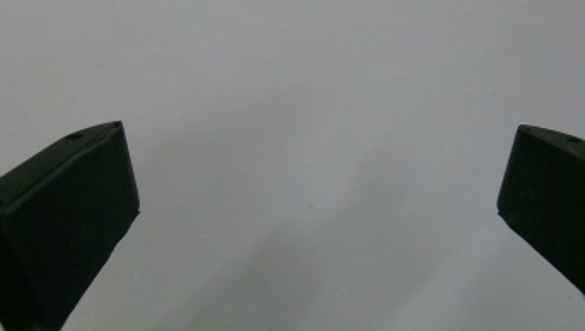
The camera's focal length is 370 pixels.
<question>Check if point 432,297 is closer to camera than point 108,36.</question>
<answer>yes</answer>
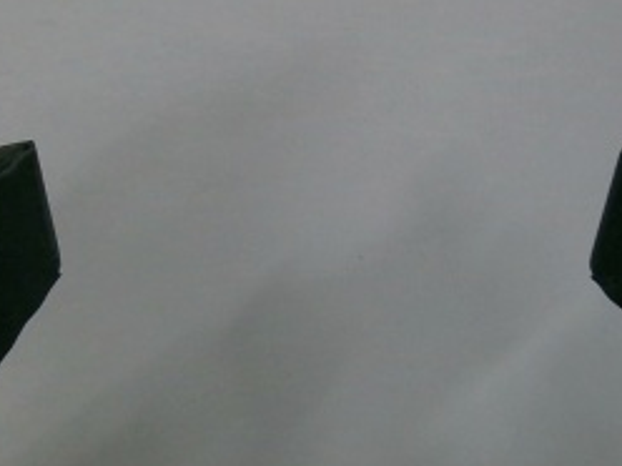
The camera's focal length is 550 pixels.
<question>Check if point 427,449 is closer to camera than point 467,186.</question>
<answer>yes</answer>
